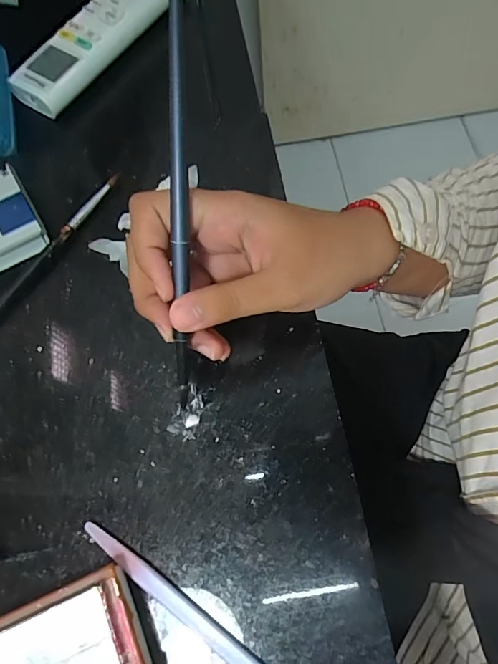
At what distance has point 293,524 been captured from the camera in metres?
0.206

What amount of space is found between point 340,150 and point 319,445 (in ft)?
4.227

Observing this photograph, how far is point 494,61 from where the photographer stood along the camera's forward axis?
1.164 meters

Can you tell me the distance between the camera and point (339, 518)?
0.673 feet

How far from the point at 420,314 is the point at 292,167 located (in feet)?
3.672

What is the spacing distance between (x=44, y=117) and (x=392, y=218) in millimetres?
293

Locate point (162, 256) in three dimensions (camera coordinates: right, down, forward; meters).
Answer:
(-0.037, -0.032, 0.188)

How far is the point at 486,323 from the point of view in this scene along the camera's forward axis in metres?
0.229

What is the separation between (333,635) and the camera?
186 mm

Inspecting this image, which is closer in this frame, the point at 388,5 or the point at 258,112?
the point at 258,112

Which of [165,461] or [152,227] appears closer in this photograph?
[152,227]

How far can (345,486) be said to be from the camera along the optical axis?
211mm

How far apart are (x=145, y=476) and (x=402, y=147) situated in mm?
1427

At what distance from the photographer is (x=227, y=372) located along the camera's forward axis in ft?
0.790

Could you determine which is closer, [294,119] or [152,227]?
[152,227]

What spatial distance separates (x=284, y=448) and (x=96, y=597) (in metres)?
0.111

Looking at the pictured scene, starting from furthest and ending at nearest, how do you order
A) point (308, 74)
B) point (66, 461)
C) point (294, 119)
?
point (294, 119), point (308, 74), point (66, 461)

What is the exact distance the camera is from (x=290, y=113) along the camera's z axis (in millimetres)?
1216

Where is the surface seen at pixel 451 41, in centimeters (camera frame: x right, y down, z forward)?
(49.3, -70.0, 106.0)

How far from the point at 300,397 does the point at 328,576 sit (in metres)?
0.091

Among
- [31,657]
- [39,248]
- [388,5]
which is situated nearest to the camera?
[31,657]

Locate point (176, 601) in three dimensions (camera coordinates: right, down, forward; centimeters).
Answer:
(-3.5, 13.1, 19.5)

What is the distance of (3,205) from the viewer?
0.271m
